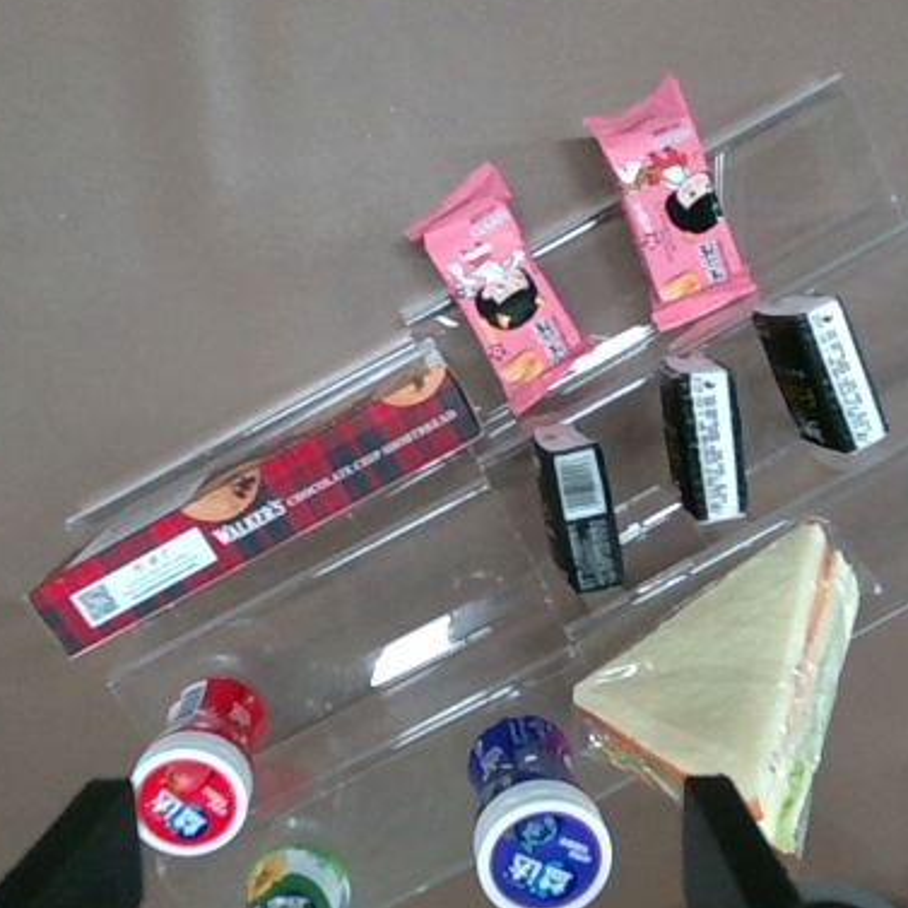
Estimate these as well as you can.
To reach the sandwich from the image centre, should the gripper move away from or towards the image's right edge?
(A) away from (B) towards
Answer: B
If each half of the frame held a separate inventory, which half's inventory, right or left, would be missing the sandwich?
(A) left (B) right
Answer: A
